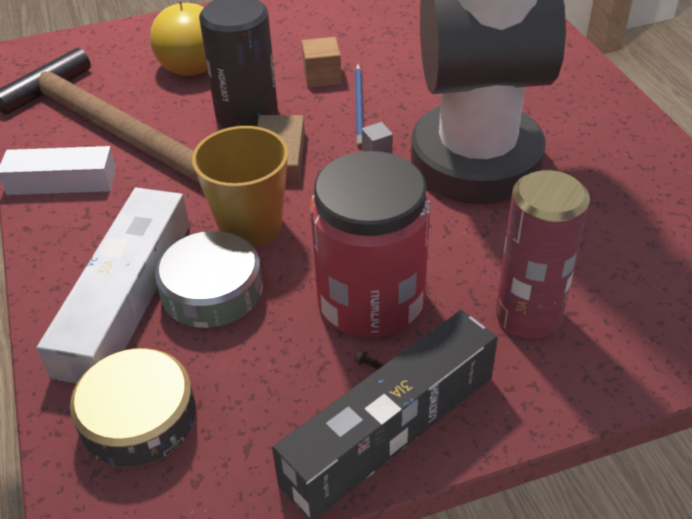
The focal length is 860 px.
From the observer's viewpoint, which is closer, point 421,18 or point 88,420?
point 88,420

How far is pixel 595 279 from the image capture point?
0.721 m

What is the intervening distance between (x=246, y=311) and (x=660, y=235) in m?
0.369

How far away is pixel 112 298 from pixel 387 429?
24.5 cm

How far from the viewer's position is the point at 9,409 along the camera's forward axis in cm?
158.7

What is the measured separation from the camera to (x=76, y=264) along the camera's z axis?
2.463 ft

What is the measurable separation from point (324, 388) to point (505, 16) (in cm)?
32.4

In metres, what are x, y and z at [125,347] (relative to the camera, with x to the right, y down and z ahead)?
(-0.175, 0.070, 0.680)

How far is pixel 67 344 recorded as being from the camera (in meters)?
0.635

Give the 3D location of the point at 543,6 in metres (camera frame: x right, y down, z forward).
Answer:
(0.159, -0.203, 0.687)

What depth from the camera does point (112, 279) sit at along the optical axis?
0.682 m

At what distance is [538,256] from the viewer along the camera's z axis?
609mm

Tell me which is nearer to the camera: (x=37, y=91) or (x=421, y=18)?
(x=421, y=18)

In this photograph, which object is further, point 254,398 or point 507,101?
point 507,101

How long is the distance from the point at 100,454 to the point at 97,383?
0.166 feet

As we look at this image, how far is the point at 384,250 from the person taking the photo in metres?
0.609

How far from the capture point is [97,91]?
0.941 meters
